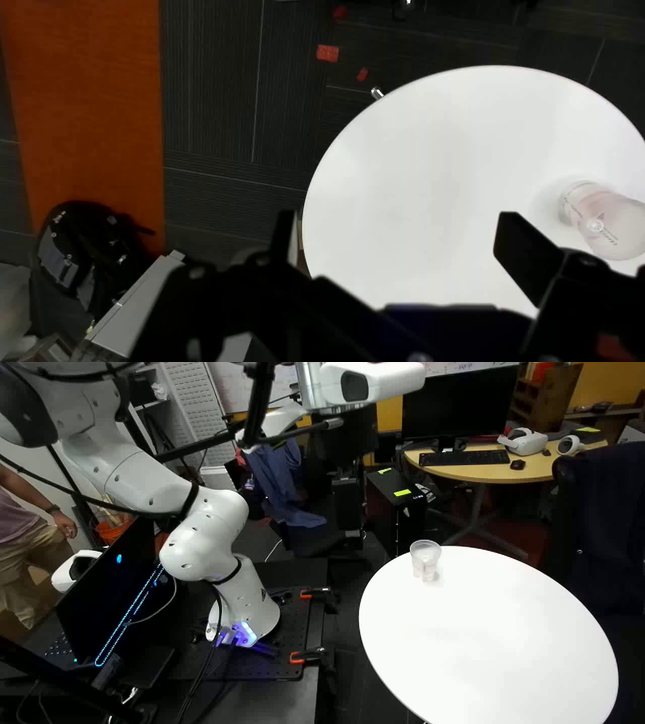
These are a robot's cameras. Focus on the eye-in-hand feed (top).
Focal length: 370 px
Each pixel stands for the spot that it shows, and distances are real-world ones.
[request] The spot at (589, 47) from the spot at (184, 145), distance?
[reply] My estimate is 1.40 m.
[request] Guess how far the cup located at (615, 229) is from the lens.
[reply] The camera is 0.53 m from the cup located at (615, 229).
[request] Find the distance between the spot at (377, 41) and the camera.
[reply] It's roughly 1.20 m from the lens.
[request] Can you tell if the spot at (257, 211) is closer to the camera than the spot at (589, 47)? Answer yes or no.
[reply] no
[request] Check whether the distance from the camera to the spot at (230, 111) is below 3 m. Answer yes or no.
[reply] yes
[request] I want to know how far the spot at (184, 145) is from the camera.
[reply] 1.41 m from the camera.
